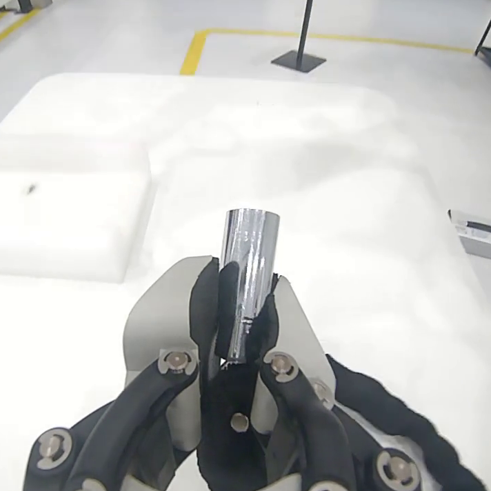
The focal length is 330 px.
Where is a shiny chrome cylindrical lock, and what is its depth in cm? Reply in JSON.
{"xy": [251, 231], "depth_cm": 11.5}
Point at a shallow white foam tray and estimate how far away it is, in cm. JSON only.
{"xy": [52, 205], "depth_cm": 35.1}
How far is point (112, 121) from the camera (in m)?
0.48
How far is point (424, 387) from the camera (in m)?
0.25
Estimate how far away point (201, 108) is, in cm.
49.7
